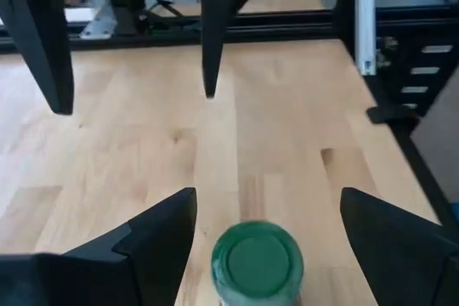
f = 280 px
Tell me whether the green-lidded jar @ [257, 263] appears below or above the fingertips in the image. Below.
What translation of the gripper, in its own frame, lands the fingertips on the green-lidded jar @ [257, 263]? 0.003 meters to the left, 0.037 meters down and 0.008 meters forward.
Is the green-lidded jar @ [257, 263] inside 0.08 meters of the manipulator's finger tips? Yes.
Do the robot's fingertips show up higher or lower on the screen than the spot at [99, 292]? Higher.
